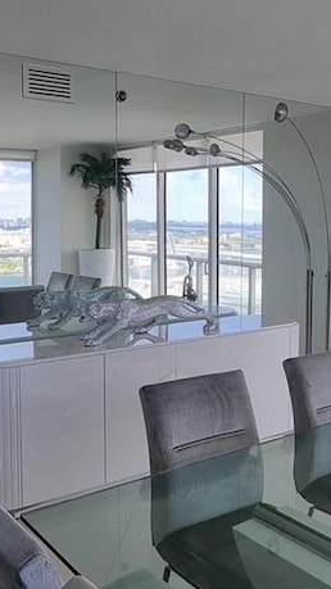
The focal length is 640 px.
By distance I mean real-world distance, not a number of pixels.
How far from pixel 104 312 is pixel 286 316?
199 centimetres

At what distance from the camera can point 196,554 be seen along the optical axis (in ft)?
6.85

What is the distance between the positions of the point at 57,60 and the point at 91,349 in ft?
5.77

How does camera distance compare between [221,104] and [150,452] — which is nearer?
[150,452]

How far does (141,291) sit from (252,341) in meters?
0.87

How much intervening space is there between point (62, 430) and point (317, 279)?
2941mm

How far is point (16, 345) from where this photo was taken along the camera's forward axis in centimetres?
367

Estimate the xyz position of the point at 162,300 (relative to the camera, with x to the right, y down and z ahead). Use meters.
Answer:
(-0.02, 0.04, 4.25)

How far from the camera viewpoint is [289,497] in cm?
240

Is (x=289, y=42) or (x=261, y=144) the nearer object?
(x=289, y=42)

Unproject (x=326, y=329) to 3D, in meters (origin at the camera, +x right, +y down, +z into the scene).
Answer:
(1.38, 0.29, 5.49)

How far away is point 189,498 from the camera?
2368 mm

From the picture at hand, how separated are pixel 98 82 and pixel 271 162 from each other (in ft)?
5.49

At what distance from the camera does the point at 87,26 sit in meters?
3.16

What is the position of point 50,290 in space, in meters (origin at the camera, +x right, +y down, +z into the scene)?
(-0.71, -0.03, 3.90)

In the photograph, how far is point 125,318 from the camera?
13.3 feet

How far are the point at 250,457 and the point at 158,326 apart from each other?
65.2 inches

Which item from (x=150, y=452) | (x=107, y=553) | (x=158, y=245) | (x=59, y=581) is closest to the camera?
(x=59, y=581)

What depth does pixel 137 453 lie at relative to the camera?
3.80 metres

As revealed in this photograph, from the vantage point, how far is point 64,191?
12.8ft

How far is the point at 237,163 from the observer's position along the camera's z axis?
4.73 meters

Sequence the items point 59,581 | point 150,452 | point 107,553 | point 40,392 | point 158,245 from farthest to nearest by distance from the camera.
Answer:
point 158,245 > point 40,392 > point 150,452 > point 107,553 > point 59,581

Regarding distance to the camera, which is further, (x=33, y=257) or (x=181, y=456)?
(x=33, y=257)
